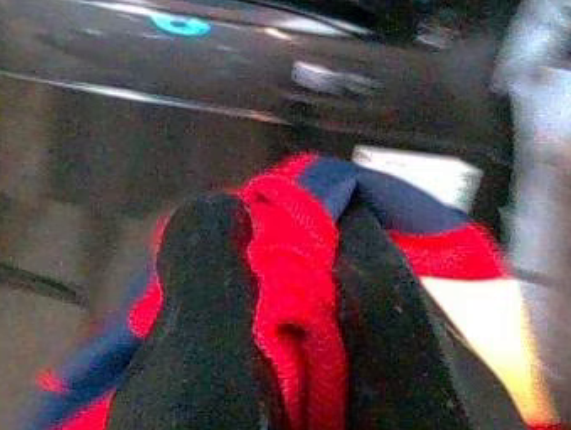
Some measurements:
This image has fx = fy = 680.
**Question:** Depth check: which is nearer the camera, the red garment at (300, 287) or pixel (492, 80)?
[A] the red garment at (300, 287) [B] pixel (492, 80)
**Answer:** A

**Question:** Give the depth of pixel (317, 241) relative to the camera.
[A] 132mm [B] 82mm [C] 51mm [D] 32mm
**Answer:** B

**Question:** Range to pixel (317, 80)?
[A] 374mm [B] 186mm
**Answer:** A

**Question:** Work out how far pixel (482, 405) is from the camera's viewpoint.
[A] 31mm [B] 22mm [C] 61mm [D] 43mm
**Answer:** C

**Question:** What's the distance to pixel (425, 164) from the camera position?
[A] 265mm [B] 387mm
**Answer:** B

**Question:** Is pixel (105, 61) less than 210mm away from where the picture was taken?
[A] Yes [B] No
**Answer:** B

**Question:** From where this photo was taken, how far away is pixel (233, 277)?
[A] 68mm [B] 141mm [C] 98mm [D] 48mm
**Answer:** A

